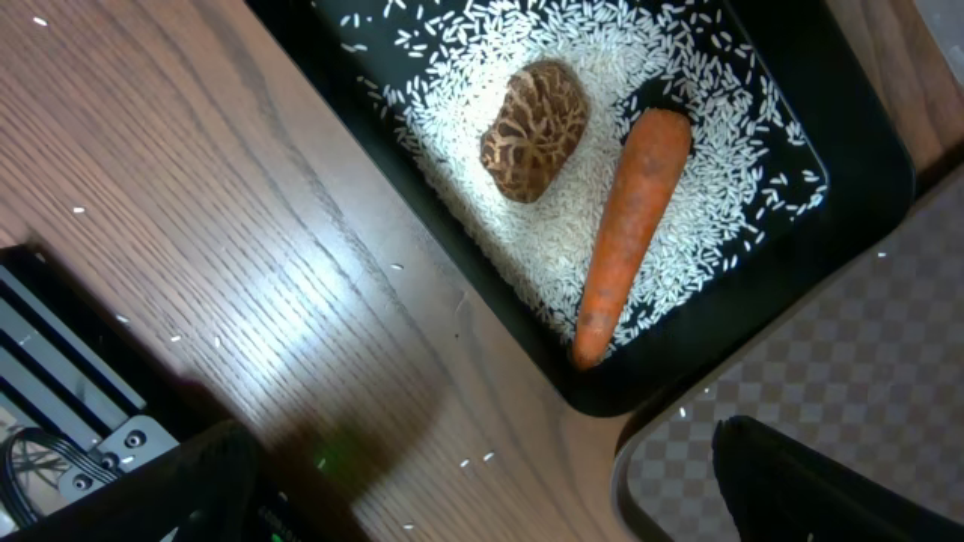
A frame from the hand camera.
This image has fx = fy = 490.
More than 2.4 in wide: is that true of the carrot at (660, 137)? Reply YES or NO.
NO
